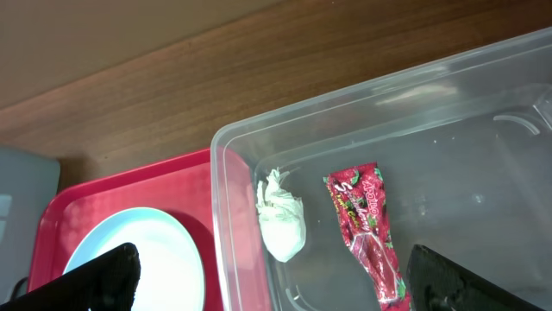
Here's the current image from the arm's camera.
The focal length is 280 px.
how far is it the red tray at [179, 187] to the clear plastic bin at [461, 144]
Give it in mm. 318
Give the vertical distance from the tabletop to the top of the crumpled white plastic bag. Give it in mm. 41
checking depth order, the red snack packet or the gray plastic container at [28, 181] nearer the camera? red snack packet
